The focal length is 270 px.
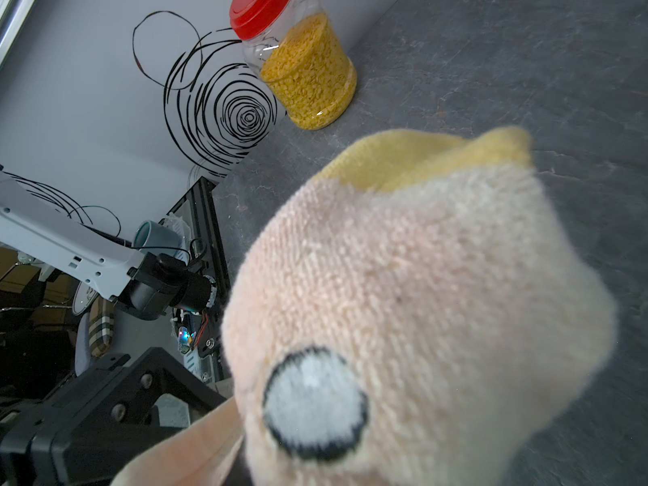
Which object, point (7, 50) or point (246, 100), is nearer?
point (7, 50)

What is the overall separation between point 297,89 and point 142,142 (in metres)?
0.373

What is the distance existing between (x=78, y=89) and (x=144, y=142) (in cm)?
13.1

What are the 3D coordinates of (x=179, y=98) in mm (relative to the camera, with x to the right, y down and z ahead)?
(-297, -275, 524)

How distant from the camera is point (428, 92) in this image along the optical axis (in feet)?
1.342

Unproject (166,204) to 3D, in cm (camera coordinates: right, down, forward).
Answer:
(-41.4, -9.4, 67.0)

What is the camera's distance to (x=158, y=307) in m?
0.395

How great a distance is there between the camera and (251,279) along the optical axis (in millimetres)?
68

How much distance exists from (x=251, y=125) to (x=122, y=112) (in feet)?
0.857

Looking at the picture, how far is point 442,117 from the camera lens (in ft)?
1.262

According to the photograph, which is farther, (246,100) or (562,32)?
(246,100)

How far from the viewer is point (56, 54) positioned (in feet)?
1.313

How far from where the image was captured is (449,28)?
1.411 feet

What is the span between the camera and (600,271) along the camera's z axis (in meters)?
0.258

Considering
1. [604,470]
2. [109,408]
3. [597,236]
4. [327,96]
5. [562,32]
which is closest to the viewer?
[109,408]

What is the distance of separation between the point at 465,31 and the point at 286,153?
323 mm

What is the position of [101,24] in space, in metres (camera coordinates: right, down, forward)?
(-0.363, -0.331, 0.403)

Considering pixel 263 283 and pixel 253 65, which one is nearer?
pixel 263 283

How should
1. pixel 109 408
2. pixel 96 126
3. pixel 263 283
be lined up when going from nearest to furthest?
pixel 263 283, pixel 109 408, pixel 96 126

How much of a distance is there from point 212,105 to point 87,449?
1.958 feet

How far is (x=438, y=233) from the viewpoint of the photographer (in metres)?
0.057

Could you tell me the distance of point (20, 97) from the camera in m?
0.412

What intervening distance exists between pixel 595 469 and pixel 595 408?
3.9 cm
